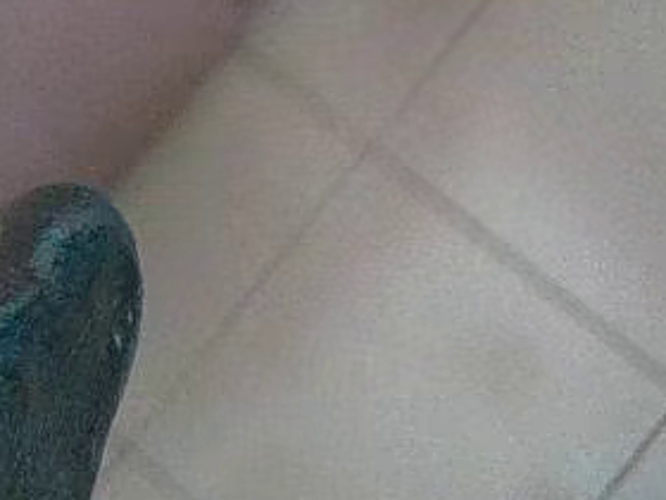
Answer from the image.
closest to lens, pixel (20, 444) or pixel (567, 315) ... pixel (20, 444)
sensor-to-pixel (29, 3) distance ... 20.1 inches
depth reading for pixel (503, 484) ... 27.2 inches
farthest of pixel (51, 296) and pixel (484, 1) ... pixel (484, 1)
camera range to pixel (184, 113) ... 31.0 inches
